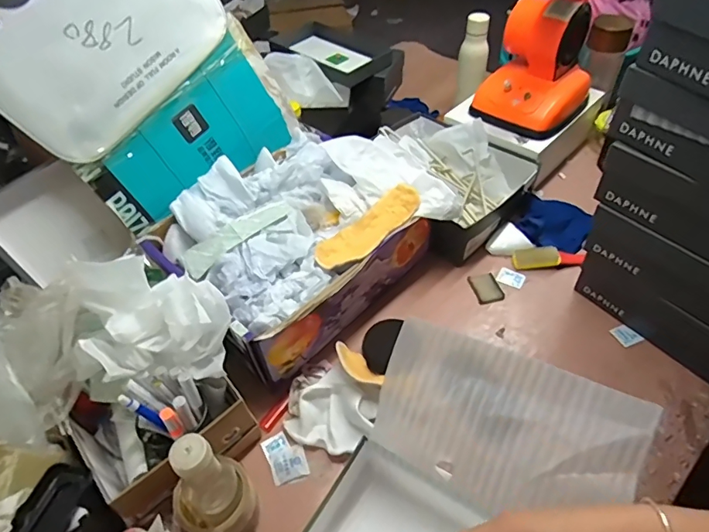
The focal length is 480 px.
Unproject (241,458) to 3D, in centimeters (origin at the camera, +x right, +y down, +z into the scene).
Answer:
(-15.7, 26.8, 66.6)

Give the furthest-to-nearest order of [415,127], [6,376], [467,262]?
[415,127] → [467,262] → [6,376]

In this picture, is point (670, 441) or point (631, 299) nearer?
point (670, 441)

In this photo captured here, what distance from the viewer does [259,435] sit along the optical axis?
0.683 metres

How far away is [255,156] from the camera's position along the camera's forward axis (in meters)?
0.863

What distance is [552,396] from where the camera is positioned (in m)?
0.511

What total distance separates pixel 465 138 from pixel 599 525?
759mm

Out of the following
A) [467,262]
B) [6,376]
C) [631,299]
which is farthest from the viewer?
[467,262]

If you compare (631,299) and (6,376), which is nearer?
(6,376)

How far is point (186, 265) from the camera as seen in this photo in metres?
0.759

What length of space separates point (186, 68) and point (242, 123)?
124 mm

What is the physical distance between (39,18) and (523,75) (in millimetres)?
805

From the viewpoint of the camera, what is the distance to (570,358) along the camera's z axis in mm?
755

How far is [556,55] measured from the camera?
2.911 ft

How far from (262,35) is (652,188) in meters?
1.528

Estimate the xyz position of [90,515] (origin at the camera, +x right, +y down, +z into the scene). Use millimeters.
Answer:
(-287, 271, 521)

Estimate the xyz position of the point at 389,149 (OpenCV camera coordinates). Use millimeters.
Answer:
(60, -200, 824)

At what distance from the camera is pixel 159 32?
70.2 centimetres

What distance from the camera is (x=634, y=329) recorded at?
0.765 metres

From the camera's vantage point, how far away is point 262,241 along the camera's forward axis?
753 millimetres

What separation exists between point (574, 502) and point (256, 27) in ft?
5.759

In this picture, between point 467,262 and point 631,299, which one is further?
point 467,262

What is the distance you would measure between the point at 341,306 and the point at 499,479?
334 mm
